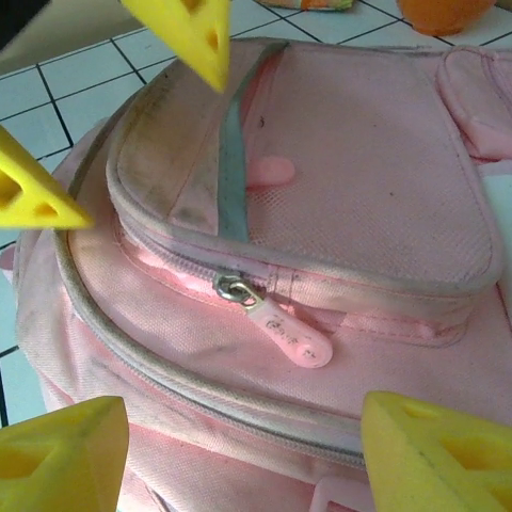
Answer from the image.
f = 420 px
How far left or right should I steer the arm to line up with the zipper slider at (300, 341)?
Answer:
0.020 meters right.
How should the jaws travel relative to themselves to get to the bag at (290, 255)?
Answer:
0.016 meters right / 0.016 meters up / 0.048 meters forward.
How far to go forward till I'm level with the zipper slider at (300, 341)?
Answer:
Approx. 0.042 meters.
